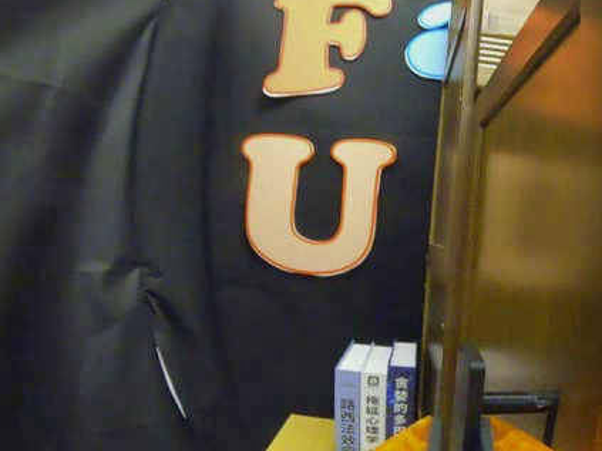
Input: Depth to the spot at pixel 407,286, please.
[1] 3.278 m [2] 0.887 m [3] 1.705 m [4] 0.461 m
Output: [2]
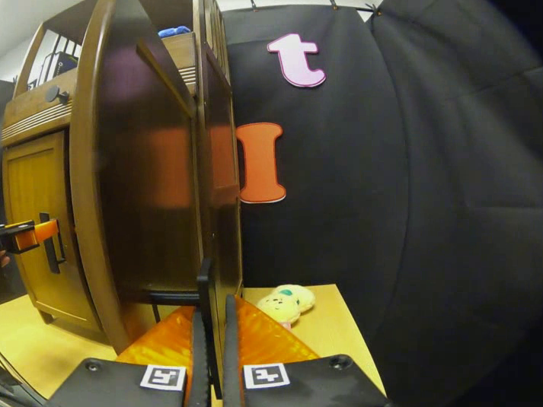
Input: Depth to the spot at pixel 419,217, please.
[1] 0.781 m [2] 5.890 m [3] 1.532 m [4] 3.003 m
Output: [1]
